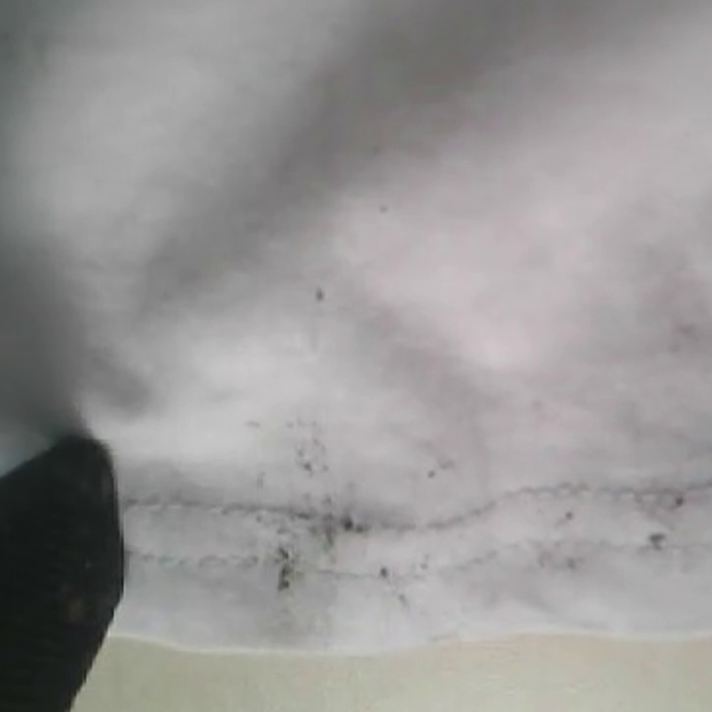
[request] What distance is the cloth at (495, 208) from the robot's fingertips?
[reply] 4.0 cm
